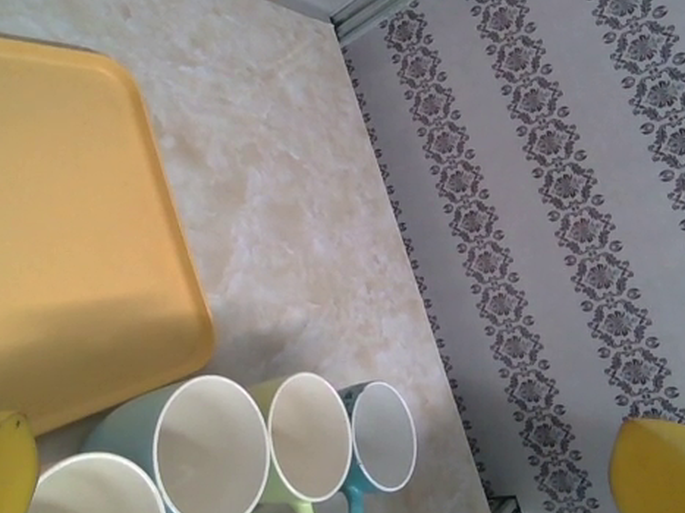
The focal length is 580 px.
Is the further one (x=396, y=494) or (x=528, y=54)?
(x=528, y=54)

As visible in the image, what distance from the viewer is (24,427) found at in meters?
0.090

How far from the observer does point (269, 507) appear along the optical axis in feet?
1.565

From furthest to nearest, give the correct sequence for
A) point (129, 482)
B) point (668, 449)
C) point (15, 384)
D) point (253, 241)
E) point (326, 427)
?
point (253, 241) > point (326, 427) > point (15, 384) > point (129, 482) > point (668, 449)

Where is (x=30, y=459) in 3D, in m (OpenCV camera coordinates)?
(-0.051, 0.033, 0.093)

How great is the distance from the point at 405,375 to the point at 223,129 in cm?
35.0

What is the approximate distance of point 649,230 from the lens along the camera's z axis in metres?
0.684

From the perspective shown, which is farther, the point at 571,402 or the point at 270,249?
the point at 571,402

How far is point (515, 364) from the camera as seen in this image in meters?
0.788

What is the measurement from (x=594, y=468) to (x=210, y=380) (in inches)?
23.40

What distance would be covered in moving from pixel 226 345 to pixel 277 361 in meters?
0.061

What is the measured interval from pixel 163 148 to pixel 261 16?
0.276m

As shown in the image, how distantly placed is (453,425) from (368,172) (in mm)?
343

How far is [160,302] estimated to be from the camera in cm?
44.4

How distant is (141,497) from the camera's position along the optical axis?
11.44 inches

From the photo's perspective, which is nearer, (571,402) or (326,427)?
(326,427)

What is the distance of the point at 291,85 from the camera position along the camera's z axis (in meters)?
0.691

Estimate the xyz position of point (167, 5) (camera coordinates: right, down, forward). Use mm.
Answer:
(-175, -252, 559)

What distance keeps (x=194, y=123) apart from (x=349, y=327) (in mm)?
267

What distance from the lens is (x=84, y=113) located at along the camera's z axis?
43.9 centimetres

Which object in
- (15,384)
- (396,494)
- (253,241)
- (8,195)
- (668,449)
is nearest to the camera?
(668,449)

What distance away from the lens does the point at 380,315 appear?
0.686 metres

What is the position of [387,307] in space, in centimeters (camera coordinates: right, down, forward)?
(5.4, 6.0, 70.3)
